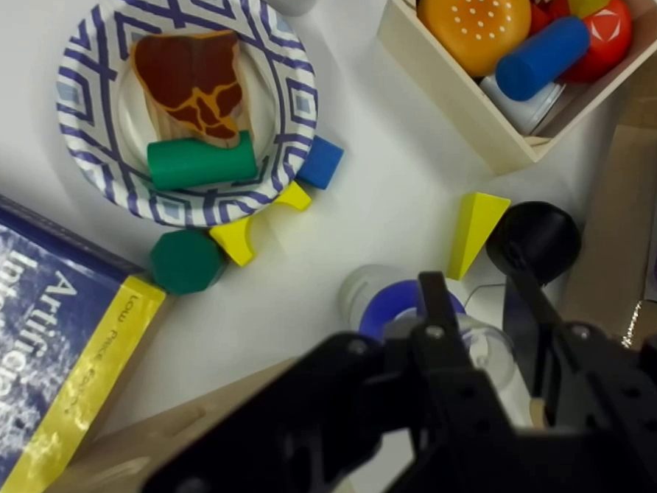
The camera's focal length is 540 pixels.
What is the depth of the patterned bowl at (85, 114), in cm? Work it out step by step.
Real span ≈ 14.9 cm
Opposite edges: (57, 105), (318, 105)
Span in the image = 318 - 57 = 261 px
Distance from the camera = focal length * real span / span in the image = 540 * 14.9 / 261 = 30.8 cm
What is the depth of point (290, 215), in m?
0.371
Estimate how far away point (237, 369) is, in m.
0.367
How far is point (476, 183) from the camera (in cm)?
39.0
